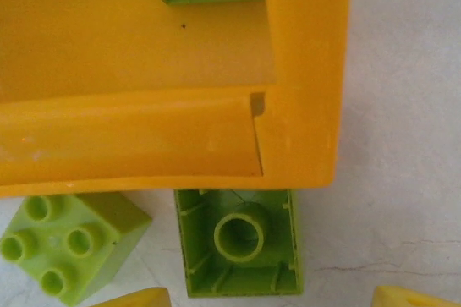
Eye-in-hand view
Tap the studs-up brick seen at (x=70, y=245) on its right side, camera view. Does the studs-up brick seen at (x=70, y=245) end up farther or closer, relative to the upturned brick seen at (x=241, y=242)?
Answer: farther
Which side of the gripper, from the camera's view, would a correct description put the studs-up brick seen at (x=70, y=245) on, right or left?
Answer: left
